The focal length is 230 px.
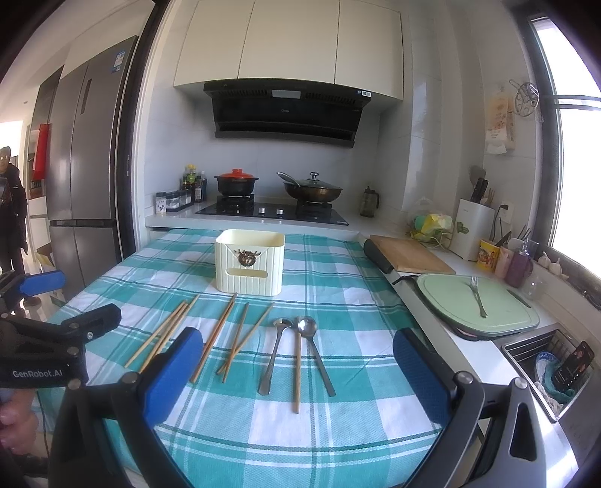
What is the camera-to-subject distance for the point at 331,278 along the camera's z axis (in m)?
0.66

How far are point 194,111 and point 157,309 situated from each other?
55.64 inches

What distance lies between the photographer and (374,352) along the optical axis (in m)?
0.39

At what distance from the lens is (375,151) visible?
1373mm

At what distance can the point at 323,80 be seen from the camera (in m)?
0.90

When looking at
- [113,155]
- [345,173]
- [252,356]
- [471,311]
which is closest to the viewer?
[252,356]

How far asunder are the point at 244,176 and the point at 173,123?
1.839 ft

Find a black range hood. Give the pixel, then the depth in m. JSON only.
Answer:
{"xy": [286, 113], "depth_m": 1.147}

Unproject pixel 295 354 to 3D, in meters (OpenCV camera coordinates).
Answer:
(-0.002, 0.163, 0.374)

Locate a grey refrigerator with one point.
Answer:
(86, 150)

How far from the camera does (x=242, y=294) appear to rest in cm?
53.6

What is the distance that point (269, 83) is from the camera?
914mm

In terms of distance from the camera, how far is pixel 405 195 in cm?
100.8

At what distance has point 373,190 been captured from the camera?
1.42 metres

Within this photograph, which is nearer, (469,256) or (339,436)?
(339,436)

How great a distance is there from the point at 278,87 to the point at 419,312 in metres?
1.16

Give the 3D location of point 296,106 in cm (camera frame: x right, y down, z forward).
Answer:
(-0.4, -88.4, 111.8)

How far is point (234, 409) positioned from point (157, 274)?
472 mm

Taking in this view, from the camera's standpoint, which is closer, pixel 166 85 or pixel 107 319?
pixel 107 319
